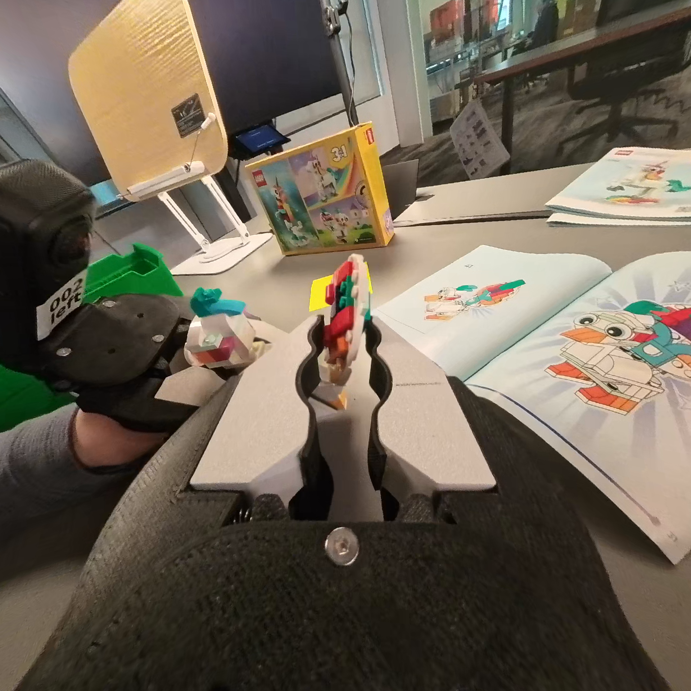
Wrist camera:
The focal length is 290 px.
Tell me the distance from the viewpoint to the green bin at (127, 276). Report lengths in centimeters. about 31.5 centimeters
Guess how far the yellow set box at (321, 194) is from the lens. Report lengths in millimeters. about 395 millimeters
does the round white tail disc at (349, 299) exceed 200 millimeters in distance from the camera no
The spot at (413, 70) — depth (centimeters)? about 408.2 centimeters
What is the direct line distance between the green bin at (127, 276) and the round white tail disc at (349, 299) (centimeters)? about 31.6 centimeters
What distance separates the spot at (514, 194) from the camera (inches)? about 16.0 inches
